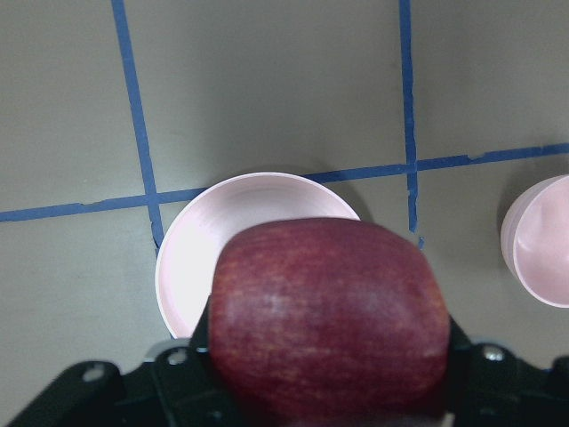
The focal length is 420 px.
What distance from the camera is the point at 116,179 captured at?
371 mm

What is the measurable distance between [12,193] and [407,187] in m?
0.357

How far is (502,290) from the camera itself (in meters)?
0.422

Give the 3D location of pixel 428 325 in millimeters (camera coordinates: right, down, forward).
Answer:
(37, 31, 113)

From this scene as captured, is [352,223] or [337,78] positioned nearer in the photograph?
[352,223]

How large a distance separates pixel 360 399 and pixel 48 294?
375 mm

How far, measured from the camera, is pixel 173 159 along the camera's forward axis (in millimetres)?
372

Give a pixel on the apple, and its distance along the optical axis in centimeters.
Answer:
[326, 328], 10.6 centimeters

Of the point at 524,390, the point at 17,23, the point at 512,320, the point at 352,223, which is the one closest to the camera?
the point at 524,390

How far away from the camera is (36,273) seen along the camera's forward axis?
0.383 metres

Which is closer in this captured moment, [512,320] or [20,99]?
[20,99]

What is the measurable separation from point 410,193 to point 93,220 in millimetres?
293

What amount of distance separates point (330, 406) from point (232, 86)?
0.309 m

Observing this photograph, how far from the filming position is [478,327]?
0.428 m

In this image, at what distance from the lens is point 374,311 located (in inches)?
4.27

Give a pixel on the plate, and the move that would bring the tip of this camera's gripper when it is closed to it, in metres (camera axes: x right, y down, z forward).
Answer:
(191,258), offset (-0.103, 0.004, 0.221)

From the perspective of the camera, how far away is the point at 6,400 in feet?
1.333

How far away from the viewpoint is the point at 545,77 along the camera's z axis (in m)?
0.382

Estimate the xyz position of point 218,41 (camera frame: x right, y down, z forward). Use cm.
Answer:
(-6.3, -14.6, 35.5)
